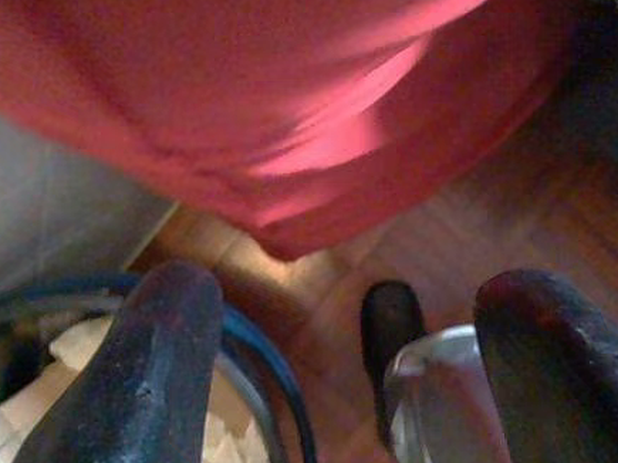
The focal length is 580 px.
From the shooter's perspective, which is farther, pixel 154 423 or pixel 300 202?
pixel 300 202

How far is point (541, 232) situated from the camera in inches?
25.33

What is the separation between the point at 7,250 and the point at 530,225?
0.53 meters

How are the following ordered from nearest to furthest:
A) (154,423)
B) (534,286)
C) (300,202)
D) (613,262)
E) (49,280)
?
(154,423) < (534,286) < (300,202) < (49,280) < (613,262)

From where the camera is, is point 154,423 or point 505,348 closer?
point 154,423

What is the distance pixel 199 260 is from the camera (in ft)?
2.23

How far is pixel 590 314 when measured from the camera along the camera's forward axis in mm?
79

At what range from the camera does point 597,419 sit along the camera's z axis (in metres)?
0.07

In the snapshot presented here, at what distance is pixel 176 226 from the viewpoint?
682 millimetres

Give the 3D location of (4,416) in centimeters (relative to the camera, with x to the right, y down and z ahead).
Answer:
(-29.2, 17.8, 53.2)

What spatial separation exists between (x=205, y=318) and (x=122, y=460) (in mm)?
32

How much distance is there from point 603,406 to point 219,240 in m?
0.63

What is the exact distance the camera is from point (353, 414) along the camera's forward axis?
650 mm

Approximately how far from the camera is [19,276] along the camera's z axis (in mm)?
459

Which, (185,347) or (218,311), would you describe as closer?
(185,347)

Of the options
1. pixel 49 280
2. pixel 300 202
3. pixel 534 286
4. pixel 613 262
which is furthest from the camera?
pixel 613 262

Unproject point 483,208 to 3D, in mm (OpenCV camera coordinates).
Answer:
(198, -26, 655)

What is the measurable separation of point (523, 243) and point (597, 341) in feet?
2.00

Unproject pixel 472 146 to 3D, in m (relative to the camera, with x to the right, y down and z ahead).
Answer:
(0.148, -0.077, 0.527)

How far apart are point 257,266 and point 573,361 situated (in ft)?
2.01

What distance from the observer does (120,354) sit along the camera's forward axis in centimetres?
6.8

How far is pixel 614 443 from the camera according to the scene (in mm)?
62

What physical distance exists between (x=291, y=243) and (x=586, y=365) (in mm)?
400
